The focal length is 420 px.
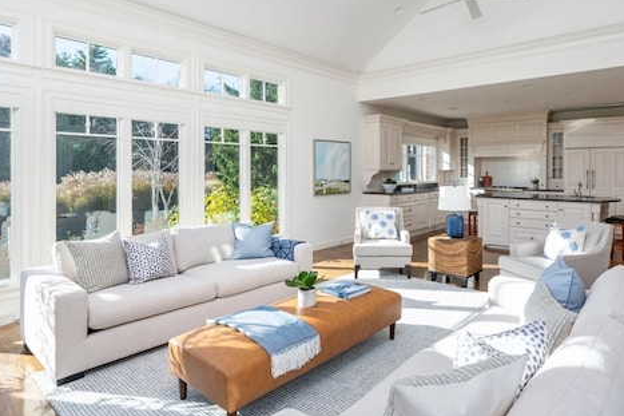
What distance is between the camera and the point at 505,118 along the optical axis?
30.6ft

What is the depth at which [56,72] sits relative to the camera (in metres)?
4.30

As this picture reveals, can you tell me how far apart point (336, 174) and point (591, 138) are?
5.52 m

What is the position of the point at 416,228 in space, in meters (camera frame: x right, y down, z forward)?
(2.18, 0.41, 8.55)

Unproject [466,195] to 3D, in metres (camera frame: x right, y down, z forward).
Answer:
(1.74, -0.14, 4.52)

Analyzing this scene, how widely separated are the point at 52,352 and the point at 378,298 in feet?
7.34

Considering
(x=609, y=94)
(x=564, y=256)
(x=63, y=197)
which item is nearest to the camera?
(x=564, y=256)

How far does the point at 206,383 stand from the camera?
2367 millimetres

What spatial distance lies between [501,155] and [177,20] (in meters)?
7.78

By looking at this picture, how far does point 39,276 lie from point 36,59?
84.9 inches

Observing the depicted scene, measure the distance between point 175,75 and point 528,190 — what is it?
7.87 metres

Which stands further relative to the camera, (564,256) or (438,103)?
(438,103)

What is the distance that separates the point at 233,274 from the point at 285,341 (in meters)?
1.54

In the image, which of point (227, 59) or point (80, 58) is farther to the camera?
point (227, 59)

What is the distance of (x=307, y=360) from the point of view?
2600mm

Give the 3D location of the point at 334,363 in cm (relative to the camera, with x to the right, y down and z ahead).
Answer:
(18, 112, 310)

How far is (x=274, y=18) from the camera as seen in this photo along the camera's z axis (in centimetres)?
567

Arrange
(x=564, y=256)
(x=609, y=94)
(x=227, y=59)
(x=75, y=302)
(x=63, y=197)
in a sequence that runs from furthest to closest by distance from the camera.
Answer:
(x=609, y=94) → (x=227, y=59) → (x=63, y=197) → (x=564, y=256) → (x=75, y=302)

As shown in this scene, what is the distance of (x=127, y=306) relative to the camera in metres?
3.24

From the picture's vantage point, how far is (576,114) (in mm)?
8865

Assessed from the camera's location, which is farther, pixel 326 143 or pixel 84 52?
pixel 326 143

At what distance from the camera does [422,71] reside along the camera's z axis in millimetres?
6855

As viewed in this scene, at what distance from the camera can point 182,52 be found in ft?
17.4
